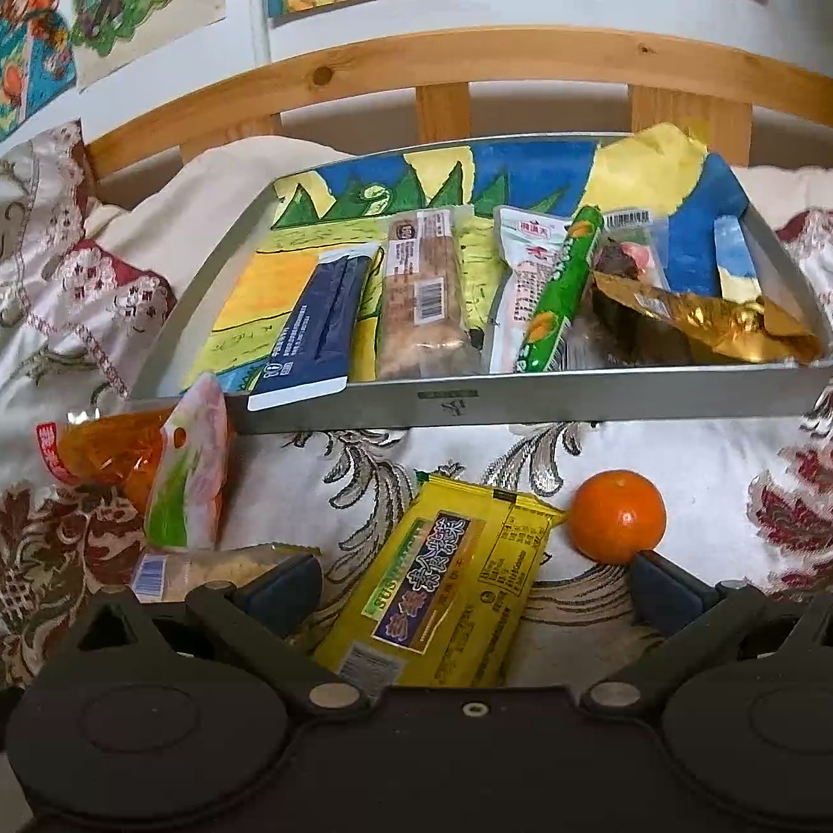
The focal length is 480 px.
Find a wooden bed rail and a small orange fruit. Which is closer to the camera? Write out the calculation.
Wooden bed rail: pixel (707, 88), depth ≈ 29.1 cm
Small orange fruit: pixel (618, 513), depth ≈ 14.5 cm
Comparison: 14.5 < 29.1
Answer: small orange fruit
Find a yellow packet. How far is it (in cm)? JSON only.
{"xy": [436, 609], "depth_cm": 13.4}
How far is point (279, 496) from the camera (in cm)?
18.4
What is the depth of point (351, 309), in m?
0.217
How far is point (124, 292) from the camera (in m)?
0.253
